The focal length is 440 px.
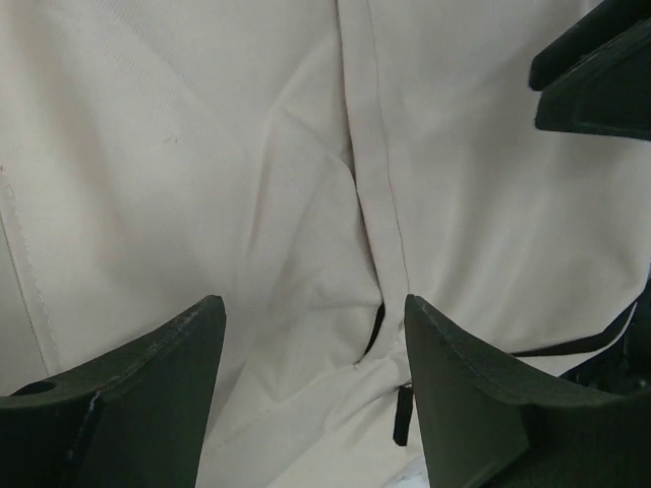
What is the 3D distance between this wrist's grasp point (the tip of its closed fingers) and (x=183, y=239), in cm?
6.3

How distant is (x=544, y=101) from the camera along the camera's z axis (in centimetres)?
15.1

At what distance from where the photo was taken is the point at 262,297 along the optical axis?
0.644ft

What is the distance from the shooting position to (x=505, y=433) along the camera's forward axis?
0.207 ft

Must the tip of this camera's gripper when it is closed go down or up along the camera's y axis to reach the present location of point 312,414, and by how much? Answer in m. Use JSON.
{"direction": "down", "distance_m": 0.071}

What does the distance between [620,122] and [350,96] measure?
0.12 metres

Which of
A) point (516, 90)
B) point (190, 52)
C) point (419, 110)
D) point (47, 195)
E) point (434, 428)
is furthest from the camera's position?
point (516, 90)

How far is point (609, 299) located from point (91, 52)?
302 mm

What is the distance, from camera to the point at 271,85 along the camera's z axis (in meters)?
0.20

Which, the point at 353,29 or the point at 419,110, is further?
the point at 419,110

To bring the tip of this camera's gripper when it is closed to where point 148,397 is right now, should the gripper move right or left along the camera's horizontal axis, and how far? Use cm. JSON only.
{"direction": "left", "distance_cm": 3.1}

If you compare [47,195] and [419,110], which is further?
[419,110]

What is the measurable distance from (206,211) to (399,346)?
0.15 m

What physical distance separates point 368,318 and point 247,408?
0.254 ft

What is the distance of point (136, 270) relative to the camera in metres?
0.17

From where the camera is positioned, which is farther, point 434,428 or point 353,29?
point 353,29

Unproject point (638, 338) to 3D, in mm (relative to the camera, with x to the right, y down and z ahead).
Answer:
(317, 95, 434)

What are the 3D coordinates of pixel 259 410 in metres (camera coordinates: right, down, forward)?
(-0.032, 0.082, 0.216)

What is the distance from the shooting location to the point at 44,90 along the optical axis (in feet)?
0.51

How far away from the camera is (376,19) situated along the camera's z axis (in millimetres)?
223

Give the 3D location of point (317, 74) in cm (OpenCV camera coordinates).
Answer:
(-0.4, -8.1, 21.3)

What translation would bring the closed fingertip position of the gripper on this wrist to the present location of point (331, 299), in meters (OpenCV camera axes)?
(0.007, 0.008, 0.075)

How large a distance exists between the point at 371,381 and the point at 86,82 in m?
0.21

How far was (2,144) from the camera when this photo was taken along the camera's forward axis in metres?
0.15

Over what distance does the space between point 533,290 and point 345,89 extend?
0.18 metres

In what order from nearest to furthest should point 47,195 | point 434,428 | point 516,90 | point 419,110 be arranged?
point 434,428, point 47,195, point 419,110, point 516,90

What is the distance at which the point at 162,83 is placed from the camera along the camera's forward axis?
0.18 meters
